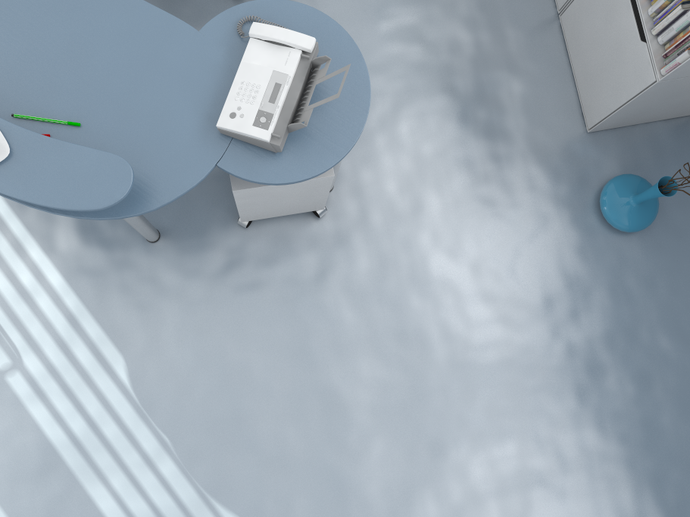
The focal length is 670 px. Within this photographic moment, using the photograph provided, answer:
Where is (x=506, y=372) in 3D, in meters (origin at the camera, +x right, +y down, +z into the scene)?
(0.69, 0.49, 2.87)

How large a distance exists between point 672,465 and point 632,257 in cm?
90

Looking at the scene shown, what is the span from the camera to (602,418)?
2.88 meters

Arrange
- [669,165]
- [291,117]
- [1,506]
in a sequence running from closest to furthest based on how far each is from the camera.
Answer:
1. [291,117]
2. [1,506]
3. [669,165]

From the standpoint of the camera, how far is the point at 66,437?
2657 millimetres

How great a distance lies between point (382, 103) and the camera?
299cm

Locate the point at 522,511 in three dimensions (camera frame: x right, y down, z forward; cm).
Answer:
(74, 105, 279)

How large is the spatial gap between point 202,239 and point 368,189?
2.44 ft

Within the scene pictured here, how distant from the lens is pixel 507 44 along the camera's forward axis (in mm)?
3085

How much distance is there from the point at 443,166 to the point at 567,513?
156cm

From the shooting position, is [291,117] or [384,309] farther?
[384,309]

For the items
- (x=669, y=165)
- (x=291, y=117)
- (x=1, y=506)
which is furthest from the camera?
(x=669, y=165)

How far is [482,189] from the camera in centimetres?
298

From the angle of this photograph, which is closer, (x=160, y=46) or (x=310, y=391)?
(x=160, y=46)

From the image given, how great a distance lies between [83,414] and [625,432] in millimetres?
2262

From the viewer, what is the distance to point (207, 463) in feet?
8.85

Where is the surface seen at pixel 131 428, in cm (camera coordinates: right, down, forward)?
(-86, 69, 269)

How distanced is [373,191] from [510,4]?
1.10 m

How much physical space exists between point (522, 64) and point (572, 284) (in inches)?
40.3

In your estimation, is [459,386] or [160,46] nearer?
[160,46]

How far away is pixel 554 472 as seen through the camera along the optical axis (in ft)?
9.28

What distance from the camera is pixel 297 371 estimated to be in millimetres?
2784

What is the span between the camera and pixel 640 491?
2853mm
